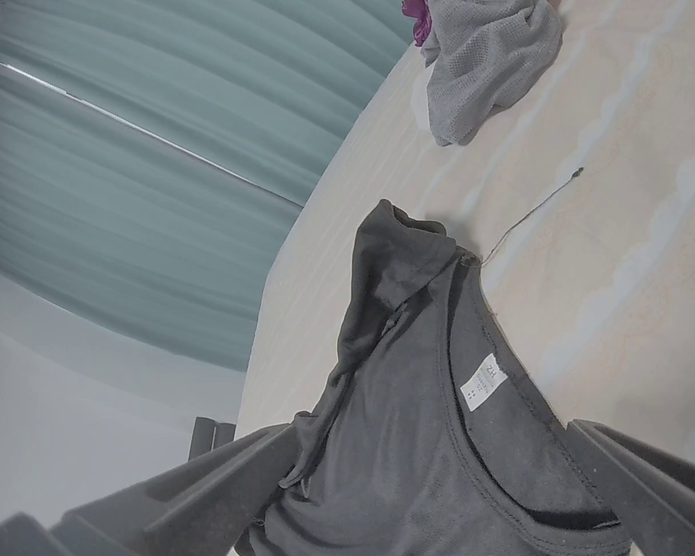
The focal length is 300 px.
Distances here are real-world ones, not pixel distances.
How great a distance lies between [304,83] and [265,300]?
1.000 m

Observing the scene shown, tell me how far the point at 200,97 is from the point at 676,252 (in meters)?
1.716

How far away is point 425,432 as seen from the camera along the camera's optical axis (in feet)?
0.592

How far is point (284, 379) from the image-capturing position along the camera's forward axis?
55.0 centimetres

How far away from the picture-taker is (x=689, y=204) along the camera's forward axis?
74 millimetres

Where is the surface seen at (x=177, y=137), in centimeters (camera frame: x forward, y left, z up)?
(138.8, 89.8, 69.8)

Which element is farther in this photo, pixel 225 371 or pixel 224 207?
pixel 225 371

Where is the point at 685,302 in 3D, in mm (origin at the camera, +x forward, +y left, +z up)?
(69, -133, -10)

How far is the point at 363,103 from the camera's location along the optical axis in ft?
4.368

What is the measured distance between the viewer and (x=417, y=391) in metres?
0.203

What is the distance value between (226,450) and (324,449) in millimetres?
251

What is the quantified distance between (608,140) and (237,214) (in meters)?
1.749

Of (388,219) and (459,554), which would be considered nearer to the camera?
(459,554)

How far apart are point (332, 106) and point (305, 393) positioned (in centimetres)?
135.0

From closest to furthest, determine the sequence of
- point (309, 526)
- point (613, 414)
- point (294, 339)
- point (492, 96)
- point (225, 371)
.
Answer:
point (613, 414) → point (492, 96) → point (309, 526) → point (294, 339) → point (225, 371)

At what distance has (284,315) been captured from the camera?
76.3cm

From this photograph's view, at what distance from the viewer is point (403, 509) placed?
6.42 inches

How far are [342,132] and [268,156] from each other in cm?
39.5

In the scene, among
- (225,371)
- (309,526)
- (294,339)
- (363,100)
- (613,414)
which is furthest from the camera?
(225,371)

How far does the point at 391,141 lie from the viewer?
51.6 centimetres

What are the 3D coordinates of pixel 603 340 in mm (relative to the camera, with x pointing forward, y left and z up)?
(100, -114, -29)

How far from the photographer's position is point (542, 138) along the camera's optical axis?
6.98 inches

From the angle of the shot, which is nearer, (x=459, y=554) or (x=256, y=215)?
(x=459, y=554)
